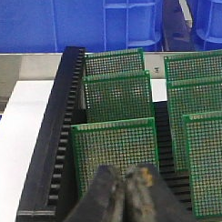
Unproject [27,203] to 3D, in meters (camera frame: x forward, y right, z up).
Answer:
(0.242, -0.044, -0.049)

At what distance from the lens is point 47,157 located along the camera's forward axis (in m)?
0.279

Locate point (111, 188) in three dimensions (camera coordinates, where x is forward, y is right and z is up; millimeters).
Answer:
(106, 0, -18)

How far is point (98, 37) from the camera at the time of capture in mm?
576

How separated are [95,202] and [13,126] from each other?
0.408 metres

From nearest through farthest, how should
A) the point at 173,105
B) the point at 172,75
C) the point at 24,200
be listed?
1. the point at 24,200
2. the point at 173,105
3. the point at 172,75

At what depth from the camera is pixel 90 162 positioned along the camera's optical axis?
317 millimetres

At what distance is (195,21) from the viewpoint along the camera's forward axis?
60.4 centimetres

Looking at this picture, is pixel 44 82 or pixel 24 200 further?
pixel 44 82

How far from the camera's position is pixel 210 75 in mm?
408

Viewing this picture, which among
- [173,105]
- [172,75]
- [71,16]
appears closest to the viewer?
[173,105]

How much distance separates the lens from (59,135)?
0.992 feet

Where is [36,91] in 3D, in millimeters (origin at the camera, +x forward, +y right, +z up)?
(565, -94, 25)

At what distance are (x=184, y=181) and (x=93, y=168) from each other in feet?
0.276

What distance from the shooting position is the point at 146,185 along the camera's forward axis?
4.16 inches

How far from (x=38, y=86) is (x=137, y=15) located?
0.156 metres

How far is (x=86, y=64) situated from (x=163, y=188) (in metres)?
0.339

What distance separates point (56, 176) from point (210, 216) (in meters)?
0.127

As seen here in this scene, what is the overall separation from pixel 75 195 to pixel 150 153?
6.0cm

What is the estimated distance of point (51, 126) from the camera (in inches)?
12.28

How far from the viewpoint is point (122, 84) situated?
15.24 inches

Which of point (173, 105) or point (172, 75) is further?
point (172, 75)
